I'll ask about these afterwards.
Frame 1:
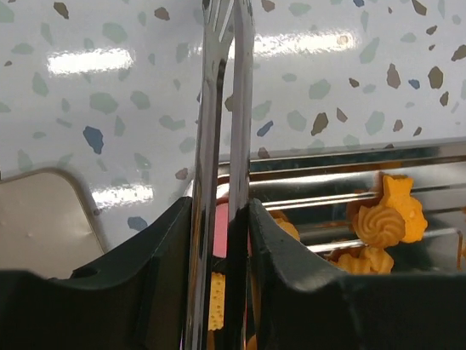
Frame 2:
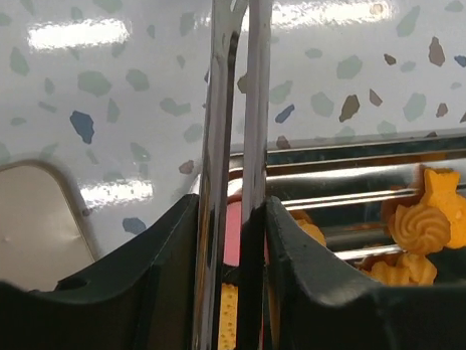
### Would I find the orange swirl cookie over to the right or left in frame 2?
right

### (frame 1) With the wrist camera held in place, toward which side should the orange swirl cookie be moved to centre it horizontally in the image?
left

